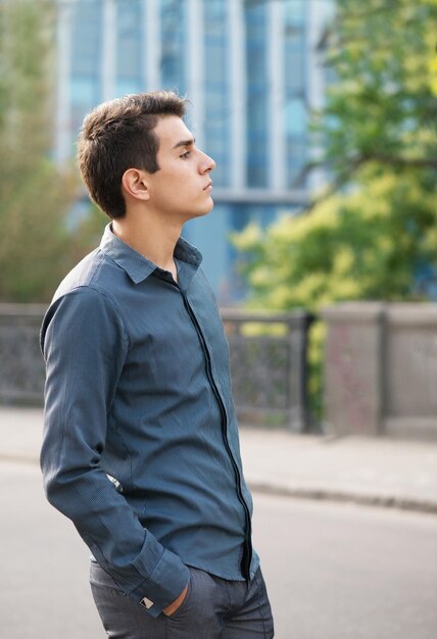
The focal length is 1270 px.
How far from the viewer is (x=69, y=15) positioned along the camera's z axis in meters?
57.8

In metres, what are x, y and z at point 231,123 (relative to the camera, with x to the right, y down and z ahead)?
(0.60, -9.30, 60.25)

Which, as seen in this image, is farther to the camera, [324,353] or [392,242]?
[392,242]

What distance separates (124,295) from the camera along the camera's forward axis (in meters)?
2.65

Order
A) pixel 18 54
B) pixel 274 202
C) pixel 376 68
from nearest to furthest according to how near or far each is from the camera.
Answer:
pixel 376 68 < pixel 18 54 < pixel 274 202

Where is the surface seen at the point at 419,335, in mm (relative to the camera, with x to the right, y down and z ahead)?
(1986, 157, 12602)

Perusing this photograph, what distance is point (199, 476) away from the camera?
8.73ft

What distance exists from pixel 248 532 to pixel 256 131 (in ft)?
193

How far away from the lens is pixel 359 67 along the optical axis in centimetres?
2231

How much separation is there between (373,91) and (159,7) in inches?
1529

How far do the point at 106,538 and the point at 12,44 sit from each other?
26.6 m

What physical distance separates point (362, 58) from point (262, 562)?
16.1m

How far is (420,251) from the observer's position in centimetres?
2336

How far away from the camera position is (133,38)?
59.6 metres

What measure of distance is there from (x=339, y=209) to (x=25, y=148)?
6393 mm

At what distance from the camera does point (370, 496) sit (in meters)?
9.66

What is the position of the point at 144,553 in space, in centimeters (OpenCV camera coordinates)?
(-15, 46, 252)

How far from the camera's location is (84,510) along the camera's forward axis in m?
2.55

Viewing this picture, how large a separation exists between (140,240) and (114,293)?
203 mm

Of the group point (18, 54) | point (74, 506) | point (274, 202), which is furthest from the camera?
point (274, 202)

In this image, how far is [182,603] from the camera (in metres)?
2.62

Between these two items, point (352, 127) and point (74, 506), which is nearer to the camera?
point (74, 506)
